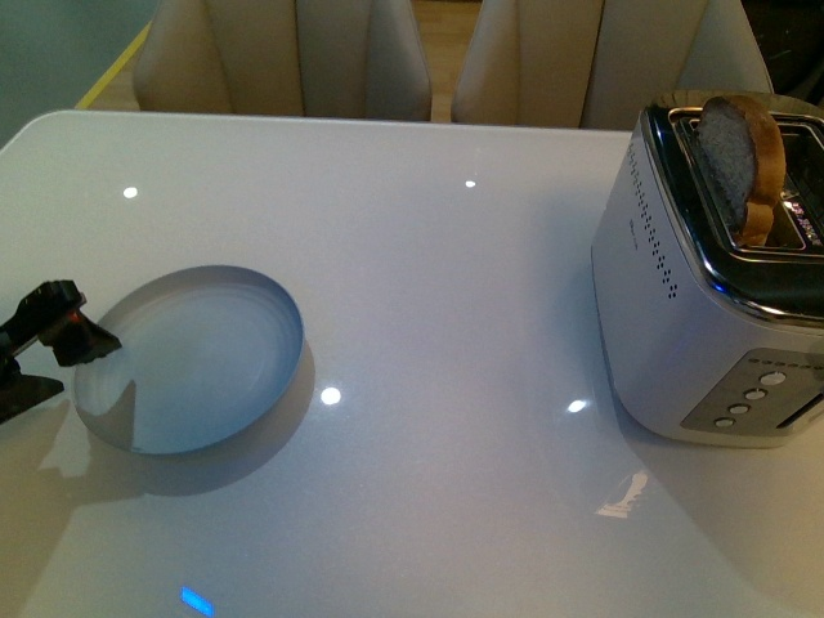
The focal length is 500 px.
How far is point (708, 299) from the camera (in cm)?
30.2
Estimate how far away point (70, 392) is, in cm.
43.3
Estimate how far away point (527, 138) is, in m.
0.81
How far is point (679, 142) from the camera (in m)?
0.39
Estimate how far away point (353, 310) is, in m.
0.52
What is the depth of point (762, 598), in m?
0.36
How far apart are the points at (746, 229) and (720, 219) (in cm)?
1.6
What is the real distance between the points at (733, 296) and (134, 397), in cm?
46.4
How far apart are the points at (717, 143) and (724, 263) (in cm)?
10.4
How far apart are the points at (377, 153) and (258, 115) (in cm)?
33.0
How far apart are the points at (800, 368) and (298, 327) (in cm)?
39.2
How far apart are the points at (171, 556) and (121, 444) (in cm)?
10.2
